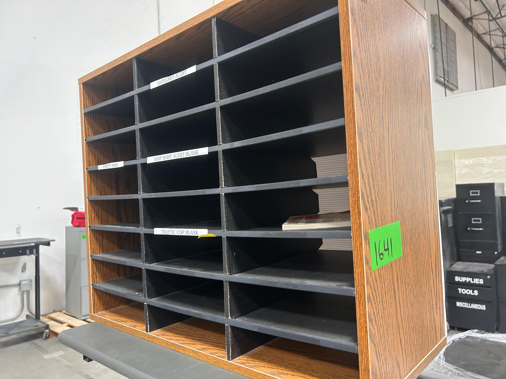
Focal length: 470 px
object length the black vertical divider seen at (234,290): 60 centimeters.
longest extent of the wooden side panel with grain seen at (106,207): 57 centimeters.
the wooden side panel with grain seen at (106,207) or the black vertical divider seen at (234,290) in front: The black vertical divider.
